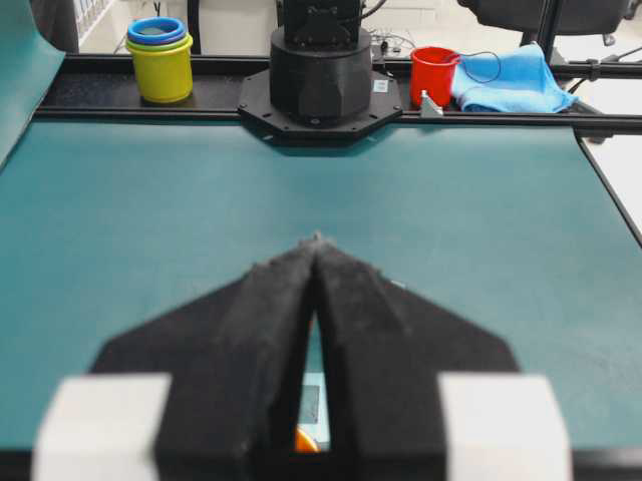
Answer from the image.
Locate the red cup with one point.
(434, 71)
